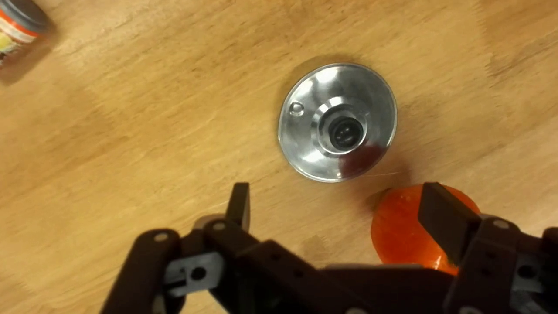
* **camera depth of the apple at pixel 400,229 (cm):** 21.3
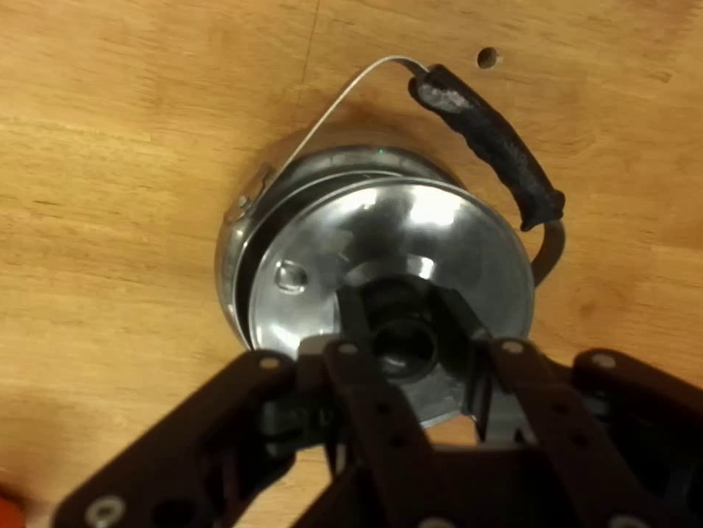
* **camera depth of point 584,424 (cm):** 9.6
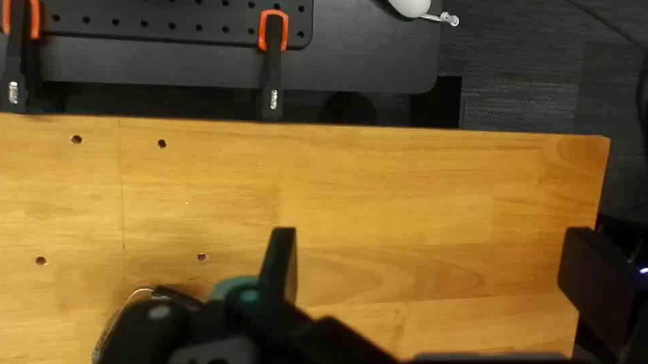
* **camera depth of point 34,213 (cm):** 50.8
